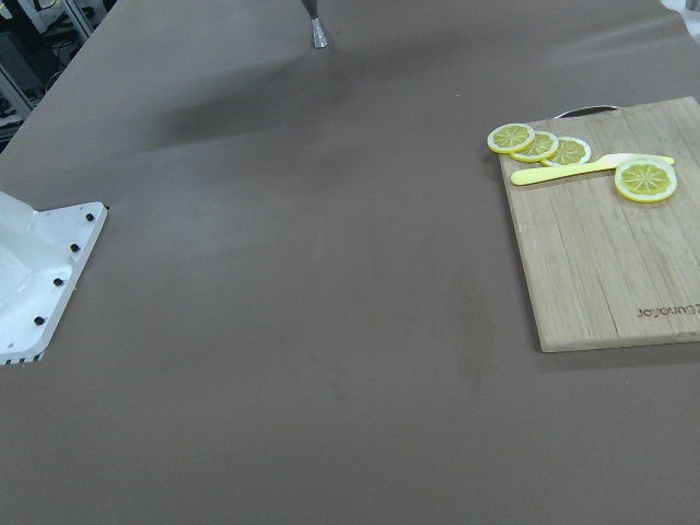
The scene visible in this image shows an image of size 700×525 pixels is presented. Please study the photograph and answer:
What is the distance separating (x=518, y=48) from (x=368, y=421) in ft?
2.12

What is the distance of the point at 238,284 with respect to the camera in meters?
0.61

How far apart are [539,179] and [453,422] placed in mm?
300

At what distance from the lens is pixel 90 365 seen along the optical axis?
583mm

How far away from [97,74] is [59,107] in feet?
0.40

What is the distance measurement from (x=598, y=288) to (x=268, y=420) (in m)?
0.34

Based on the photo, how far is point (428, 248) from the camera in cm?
58.3

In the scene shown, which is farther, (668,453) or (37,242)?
(37,242)

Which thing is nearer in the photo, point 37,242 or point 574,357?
point 574,357

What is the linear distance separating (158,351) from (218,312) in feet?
0.26

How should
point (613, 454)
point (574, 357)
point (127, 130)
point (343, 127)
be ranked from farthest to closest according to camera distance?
1. point (127, 130)
2. point (343, 127)
3. point (574, 357)
4. point (613, 454)

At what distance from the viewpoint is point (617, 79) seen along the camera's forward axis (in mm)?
701

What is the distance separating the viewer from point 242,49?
103.2cm

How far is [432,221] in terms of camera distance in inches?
23.98

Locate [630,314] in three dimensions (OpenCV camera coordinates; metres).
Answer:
(0.253, 0.049, 0.459)

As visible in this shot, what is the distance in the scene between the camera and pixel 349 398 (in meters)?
0.48

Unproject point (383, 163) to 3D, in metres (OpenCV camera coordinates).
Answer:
(0.044, -0.135, 0.699)

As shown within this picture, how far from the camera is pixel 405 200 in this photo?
642 mm

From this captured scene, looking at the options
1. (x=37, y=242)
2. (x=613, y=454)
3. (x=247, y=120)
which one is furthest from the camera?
(x=247, y=120)

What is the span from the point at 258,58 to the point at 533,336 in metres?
0.78

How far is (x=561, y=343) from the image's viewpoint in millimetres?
457

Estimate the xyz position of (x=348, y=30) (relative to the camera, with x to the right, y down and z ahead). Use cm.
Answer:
(-0.6, -44.8, 98.1)

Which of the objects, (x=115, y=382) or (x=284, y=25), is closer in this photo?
(x=115, y=382)
